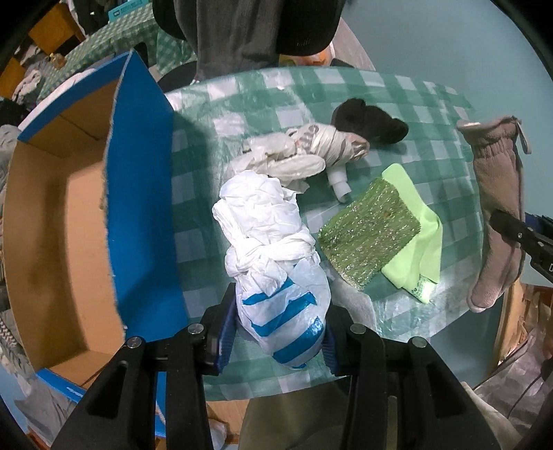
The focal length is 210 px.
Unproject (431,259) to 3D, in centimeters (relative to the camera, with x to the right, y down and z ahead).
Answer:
(18.4, 3.1, 19.9)

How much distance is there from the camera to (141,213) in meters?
0.134

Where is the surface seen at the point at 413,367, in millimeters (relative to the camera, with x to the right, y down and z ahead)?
(49, 48, 52)

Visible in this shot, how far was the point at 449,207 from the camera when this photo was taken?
0.714 ft

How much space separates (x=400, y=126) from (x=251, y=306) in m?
0.228

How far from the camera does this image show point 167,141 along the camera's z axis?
0.189 m

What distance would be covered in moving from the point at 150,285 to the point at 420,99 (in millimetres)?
414

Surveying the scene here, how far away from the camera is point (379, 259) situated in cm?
19.7

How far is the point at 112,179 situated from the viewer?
9.6 centimetres

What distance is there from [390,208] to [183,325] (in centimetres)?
24.0

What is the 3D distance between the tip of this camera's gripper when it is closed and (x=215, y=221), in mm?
102

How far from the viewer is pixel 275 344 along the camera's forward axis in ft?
0.260

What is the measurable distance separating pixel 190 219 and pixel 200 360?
158 millimetres

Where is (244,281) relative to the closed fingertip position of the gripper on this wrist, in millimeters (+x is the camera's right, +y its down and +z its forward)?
(-12, -15, -47)

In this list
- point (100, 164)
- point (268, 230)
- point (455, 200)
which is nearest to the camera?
point (268, 230)

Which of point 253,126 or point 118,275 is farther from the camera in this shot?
point 253,126

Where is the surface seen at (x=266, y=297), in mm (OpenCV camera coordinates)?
(-4, 25, 80)

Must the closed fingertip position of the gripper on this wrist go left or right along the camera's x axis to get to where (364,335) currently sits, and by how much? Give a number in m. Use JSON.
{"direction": "right", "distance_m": 0.036}

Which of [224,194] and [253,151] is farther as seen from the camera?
[253,151]

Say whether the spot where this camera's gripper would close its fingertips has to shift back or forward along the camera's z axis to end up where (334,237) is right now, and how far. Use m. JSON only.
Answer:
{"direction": "forward", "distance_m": 0.057}

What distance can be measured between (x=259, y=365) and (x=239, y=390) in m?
0.046

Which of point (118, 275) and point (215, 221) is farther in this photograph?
point (215, 221)

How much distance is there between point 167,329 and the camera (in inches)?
5.72

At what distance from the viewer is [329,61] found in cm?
59.2

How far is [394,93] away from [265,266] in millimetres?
311

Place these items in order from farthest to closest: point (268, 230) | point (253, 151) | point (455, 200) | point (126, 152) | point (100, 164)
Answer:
point (455, 200)
point (100, 164)
point (253, 151)
point (126, 152)
point (268, 230)

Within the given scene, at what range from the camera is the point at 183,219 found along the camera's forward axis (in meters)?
0.199
